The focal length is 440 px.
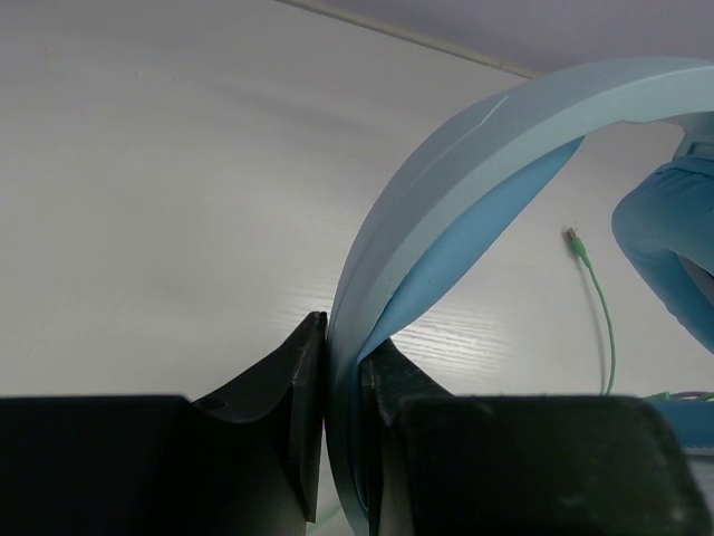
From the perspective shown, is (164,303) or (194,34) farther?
(194,34)

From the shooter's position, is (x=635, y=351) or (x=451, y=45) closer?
(x=635, y=351)

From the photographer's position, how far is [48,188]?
33.3 centimetres

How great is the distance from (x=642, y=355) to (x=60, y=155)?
1.821ft

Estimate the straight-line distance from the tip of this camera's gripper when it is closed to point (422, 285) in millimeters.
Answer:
50

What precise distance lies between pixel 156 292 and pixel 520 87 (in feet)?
1.00

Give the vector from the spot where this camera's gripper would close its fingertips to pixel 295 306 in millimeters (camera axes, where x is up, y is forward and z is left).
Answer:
(-10, 208, 47)

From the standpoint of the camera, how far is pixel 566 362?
0.41m

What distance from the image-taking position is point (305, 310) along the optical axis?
1.175ft

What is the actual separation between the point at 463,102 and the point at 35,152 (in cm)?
39.9

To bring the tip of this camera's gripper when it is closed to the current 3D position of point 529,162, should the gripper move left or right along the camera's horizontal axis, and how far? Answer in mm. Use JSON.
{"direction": "right", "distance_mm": 41}

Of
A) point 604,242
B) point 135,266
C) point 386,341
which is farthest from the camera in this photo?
point 604,242

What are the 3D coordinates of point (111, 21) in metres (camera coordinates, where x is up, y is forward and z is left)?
(0.227, 0.388, 0.224)

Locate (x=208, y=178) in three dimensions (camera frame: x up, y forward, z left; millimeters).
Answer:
(82, 369, 129)

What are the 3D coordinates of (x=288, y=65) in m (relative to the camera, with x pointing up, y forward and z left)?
(0.204, 0.425, 0.070)

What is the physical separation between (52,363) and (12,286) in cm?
6.4

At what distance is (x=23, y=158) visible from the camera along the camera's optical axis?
1.099ft

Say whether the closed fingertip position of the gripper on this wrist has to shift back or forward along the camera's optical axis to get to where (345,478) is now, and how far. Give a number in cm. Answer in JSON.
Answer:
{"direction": "back", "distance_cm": 3.2}

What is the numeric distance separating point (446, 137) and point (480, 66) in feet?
1.48

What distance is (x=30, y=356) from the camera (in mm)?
298

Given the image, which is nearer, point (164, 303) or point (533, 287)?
point (164, 303)

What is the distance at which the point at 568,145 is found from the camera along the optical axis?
3.72 inches

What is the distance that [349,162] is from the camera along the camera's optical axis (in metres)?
0.41

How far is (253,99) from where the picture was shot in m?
0.40

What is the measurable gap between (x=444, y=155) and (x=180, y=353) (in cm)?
28.4

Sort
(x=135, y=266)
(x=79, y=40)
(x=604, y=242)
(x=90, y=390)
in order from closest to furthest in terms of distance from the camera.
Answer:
(x=90, y=390) < (x=135, y=266) < (x=79, y=40) < (x=604, y=242)

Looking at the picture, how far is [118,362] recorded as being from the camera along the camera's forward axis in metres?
0.31
